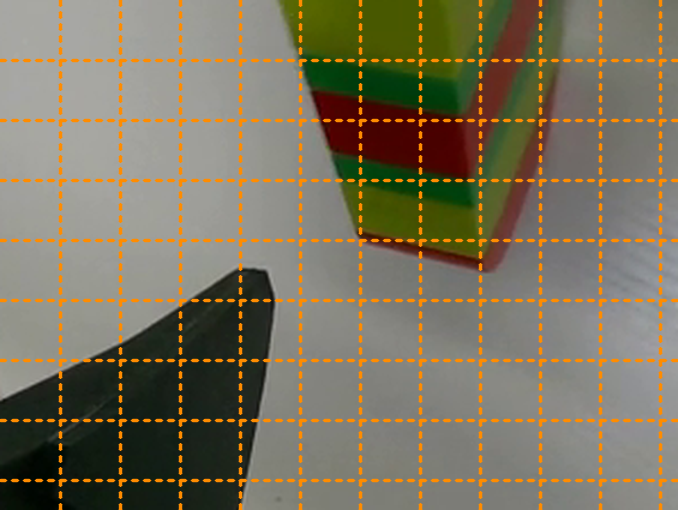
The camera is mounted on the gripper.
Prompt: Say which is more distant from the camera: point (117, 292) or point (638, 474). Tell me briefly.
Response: The more distant is point (117, 292).

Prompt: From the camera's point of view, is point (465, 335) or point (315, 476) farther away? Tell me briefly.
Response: It would be point (315, 476).

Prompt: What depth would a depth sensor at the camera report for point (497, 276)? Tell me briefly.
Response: Estimated at 25.7 cm.

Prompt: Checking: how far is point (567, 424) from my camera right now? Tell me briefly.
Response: Around 26.4 cm.

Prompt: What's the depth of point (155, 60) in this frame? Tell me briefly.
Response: It's about 28.3 cm away.

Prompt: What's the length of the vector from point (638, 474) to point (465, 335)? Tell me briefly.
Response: Estimated: 6.5 cm.

